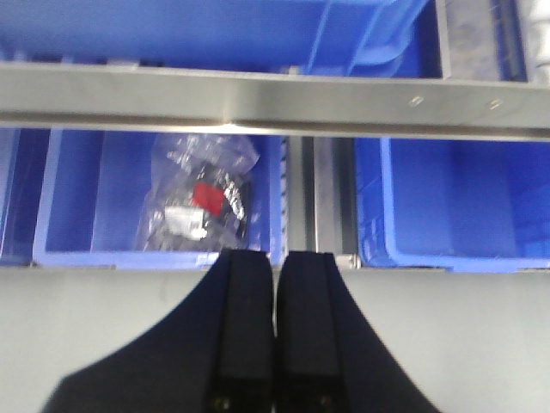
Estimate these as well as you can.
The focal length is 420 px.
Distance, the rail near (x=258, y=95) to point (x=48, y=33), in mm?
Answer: Around 132 mm
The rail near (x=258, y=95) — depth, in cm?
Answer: Around 28.8 cm
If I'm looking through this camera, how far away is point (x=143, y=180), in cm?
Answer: Around 81.8 cm
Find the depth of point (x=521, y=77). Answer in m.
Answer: Around 0.275 m
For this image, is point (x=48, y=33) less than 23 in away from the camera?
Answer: Yep
